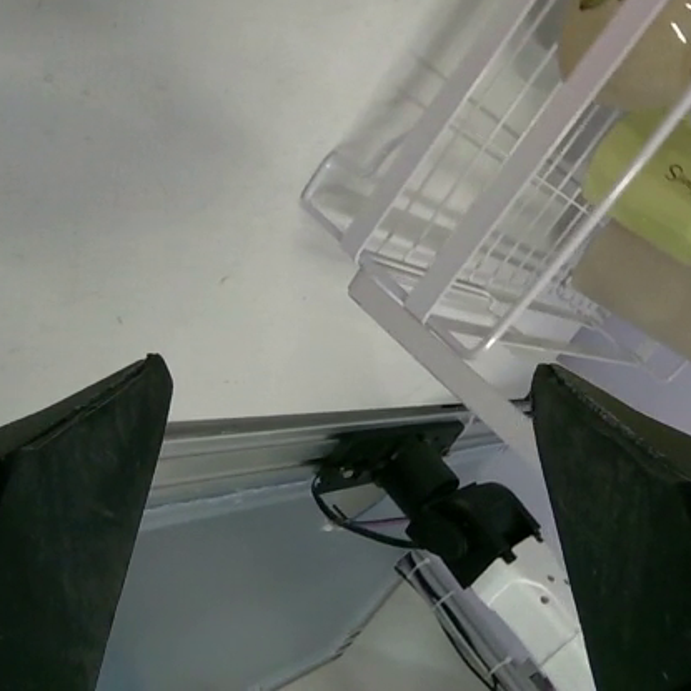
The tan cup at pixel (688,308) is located 41 centimeters from the end effector's fingertips.
